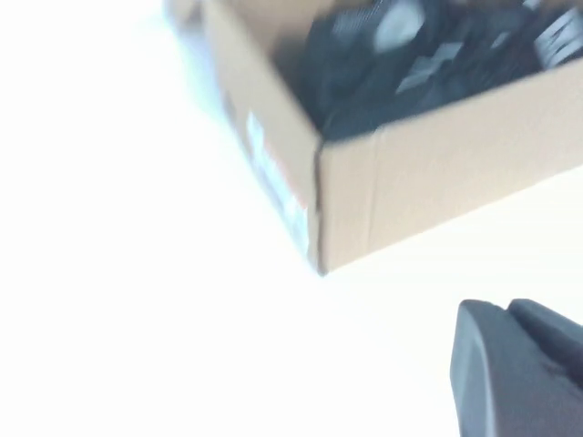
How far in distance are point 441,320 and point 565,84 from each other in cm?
17.5

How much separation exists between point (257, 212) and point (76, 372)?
183 mm

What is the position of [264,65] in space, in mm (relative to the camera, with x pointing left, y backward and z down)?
(16, -379, -111)

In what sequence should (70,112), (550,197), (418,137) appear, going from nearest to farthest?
(418,137), (550,197), (70,112)

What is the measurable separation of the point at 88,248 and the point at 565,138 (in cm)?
38.1

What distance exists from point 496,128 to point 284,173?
0.481 ft

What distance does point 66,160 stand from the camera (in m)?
0.53

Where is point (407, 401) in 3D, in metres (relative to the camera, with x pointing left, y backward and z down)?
(-0.074, -0.345, 0.109)

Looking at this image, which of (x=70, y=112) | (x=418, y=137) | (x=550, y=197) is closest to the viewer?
(x=418, y=137)

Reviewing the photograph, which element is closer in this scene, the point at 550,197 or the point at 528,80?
the point at 528,80

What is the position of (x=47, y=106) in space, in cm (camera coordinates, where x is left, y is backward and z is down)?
(25.3, -58.5, -12.7)

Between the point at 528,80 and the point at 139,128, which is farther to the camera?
the point at 139,128

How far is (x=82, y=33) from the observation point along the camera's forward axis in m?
0.63

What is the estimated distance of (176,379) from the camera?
0.37 m

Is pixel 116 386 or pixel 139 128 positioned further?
pixel 139 128

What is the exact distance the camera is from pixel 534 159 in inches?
16.42

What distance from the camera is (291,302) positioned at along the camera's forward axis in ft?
1.32

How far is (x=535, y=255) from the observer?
0.41 m

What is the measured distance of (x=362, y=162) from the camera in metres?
0.33

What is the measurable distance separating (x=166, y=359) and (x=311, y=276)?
0.12 meters

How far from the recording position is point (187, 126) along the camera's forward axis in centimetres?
54.2

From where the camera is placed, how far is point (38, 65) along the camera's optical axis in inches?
25.19

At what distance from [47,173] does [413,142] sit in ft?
1.15
